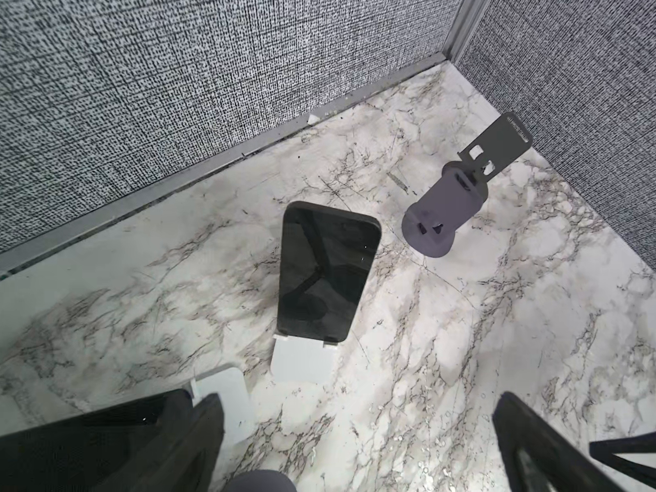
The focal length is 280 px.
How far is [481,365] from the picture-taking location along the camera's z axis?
33.3cm

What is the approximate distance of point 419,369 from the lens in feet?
1.065

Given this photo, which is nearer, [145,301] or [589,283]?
[145,301]

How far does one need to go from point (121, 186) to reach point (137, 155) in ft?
0.150

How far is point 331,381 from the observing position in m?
0.312

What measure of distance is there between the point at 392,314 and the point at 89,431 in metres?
0.282

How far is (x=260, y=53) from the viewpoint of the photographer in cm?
36.2

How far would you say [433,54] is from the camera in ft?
1.887

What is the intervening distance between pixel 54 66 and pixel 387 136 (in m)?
0.382

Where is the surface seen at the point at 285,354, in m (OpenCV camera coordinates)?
(-0.045, 0.113, 0.311)

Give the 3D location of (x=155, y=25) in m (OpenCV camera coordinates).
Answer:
(-0.160, -0.194, 0.284)

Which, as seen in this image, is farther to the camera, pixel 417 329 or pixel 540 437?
pixel 417 329

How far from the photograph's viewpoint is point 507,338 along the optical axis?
350 mm

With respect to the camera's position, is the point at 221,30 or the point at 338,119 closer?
the point at 221,30

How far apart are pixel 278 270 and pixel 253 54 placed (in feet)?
0.828

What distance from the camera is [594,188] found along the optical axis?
497mm

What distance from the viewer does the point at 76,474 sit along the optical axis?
0.170 meters

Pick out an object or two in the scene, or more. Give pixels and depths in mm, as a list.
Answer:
- phone (326, 273): 225 mm
